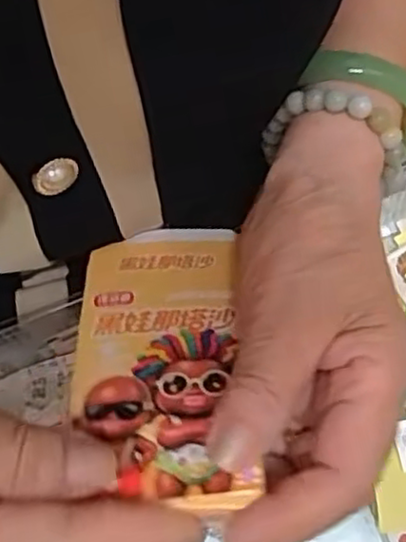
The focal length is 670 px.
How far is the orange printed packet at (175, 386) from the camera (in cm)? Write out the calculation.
Edge pixels: (159, 230), (193, 514)
Physical size ≈ 10.6 cm
Apparent size = √((193 − 159)² + (514 − 230)²) = 286 px
Distance = focal length × physical size / apparent size = 670 × 10.6 / 286 = 24.8 cm
